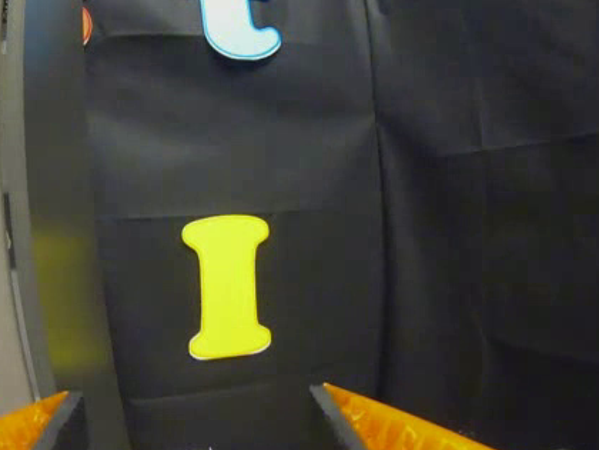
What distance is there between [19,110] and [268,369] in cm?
75.1

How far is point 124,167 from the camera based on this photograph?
2.464 ft

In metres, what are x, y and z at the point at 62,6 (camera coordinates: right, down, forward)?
(-0.265, -0.293, 0.422)

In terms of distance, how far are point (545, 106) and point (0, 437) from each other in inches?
29.73

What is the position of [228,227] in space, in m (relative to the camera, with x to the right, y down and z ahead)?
(-0.130, 0.006, 0.840)

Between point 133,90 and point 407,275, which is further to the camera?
point 407,275

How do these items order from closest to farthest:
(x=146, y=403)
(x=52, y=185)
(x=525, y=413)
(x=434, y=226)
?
(x=52, y=185) → (x=525, y=413) → (x=146, y=403) → (x=434, y=226)

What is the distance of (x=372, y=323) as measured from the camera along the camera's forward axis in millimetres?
984

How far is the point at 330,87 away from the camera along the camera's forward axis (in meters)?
0.940

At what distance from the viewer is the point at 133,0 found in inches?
30.14

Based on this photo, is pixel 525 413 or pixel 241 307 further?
pixel 241 307

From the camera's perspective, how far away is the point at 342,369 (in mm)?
955

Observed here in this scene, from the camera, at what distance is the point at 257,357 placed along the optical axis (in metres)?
0.866

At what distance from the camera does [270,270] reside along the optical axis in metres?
0.878

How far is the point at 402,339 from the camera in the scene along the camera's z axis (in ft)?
3.108

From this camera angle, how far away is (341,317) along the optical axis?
37.37 inches

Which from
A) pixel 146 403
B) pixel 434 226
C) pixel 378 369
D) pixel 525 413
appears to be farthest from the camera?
pixel 378 369

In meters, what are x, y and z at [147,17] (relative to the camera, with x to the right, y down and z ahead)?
(-0.282, -0.466, 0.776)

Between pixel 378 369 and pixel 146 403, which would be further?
pixel 378 369

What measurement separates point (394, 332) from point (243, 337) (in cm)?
33.7

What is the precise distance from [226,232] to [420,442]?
753 millimetres

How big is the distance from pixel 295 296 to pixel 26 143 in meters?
0.687

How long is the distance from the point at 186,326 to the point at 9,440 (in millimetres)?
730
